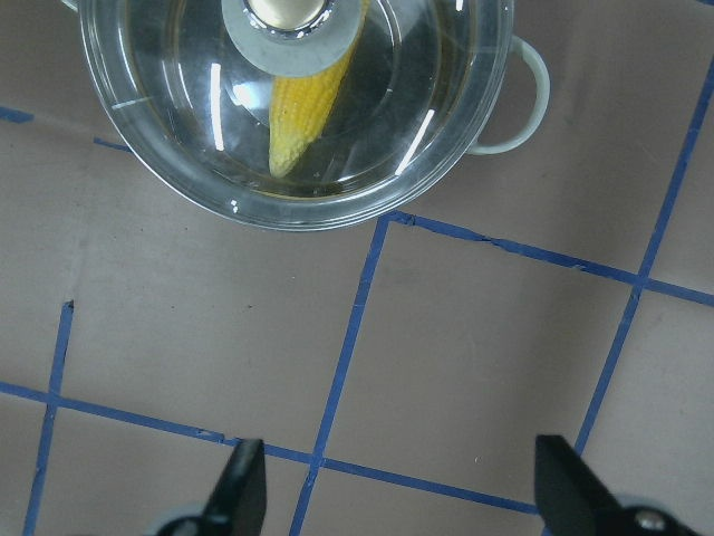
Operator: distance from camera to the spot at (577, 130)? Round it. Tell me briefly.
Robot: Roughly 44 cm.
Operator: Could you estimate how far the spot at (242, 30) is from the camera? Round it. Tell me briefly.
Robot: Roughly 26 cm from the viewpoint.
Operator: Based on this photo, what's the distance between the spot at (42, 55) and the spot at (495, 353)? Round it. Tell me briefly.
Robot: About 46 cm.
Operator: From where this photo was taken, how far away is the spot at (495, 353)? Round it. Tell me briefly.
Robot: Somewhere near 47 cm.
